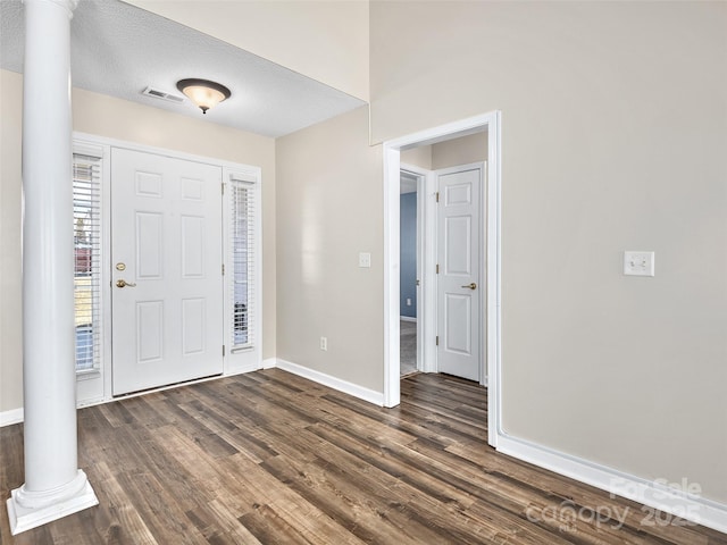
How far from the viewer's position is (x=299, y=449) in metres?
2.48

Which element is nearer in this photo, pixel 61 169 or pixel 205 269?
pixel 61 169

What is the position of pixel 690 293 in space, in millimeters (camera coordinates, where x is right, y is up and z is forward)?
(1499, -96, 1815)

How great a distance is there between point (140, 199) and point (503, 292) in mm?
3056

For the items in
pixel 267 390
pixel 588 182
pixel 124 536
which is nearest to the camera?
pixel 124 536

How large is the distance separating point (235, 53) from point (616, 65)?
7.26ft

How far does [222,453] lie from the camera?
7.98ft

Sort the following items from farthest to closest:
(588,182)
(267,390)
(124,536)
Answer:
(267,390) > (588,182) > (124,536)

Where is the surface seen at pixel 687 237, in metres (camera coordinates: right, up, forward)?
(1.49, 0.16, 1.82)

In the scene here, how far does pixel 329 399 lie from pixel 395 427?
76 centimetres

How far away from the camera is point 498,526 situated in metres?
1.77

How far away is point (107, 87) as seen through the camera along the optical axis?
3068mm

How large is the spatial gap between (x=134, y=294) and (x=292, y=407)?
1673mm

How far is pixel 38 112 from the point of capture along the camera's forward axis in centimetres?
184

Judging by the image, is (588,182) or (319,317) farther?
(319,317)

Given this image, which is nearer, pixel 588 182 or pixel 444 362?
pixel 588 182

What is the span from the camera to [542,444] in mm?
2299

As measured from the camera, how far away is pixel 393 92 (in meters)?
3.09

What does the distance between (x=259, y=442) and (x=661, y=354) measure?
2327 millimetres

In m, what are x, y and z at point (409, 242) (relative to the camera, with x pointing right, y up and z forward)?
(0.93, 0.61, 7.98)

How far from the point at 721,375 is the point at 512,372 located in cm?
97

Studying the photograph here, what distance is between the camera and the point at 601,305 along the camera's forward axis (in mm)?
2082

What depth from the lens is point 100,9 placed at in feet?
6.89
